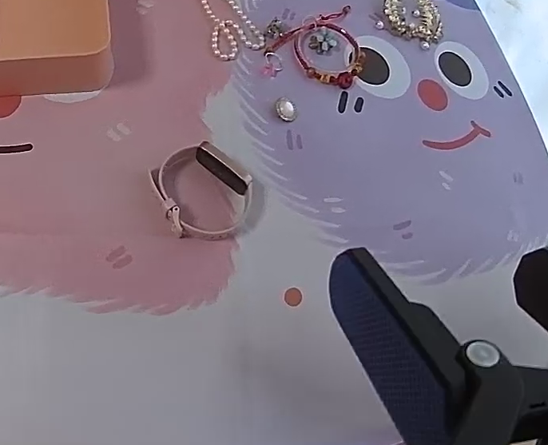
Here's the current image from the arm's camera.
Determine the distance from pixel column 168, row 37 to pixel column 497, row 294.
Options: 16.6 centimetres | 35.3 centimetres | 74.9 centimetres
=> 35.3 centimetres
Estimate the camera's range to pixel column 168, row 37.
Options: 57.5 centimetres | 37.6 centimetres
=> 37.6 centimetres
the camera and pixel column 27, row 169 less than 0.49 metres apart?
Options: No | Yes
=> Yes
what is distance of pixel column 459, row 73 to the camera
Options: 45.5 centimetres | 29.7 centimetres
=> 45.5 centimetres
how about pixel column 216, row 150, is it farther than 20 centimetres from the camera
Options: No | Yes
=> Yes
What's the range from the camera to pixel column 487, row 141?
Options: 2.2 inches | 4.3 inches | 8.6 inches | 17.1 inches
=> 17.1 inches
